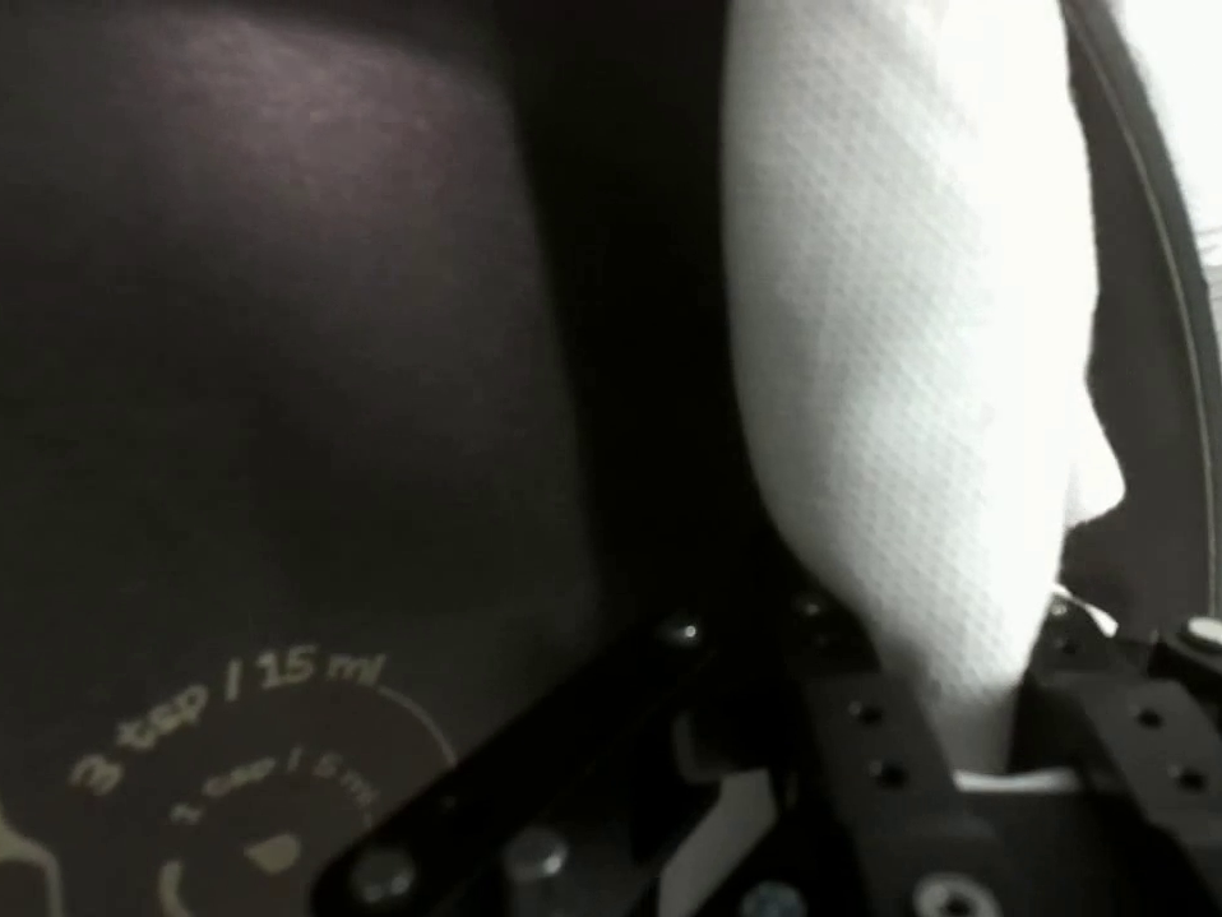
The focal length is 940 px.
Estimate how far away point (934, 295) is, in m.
0.116
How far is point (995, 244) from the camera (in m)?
0.115
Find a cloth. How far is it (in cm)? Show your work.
Position in the image: (903, 319)
Edges: (740, 400), (1087, 362)
Apparent size = √((1087 − 740)² + (400 − 362)²) = 349 px
True size ≈ 4.7 cm
Depth = focal length × true size / apparent size = 940 × 4.7 / 349 = 12.7 cm
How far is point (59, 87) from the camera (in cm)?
11.1
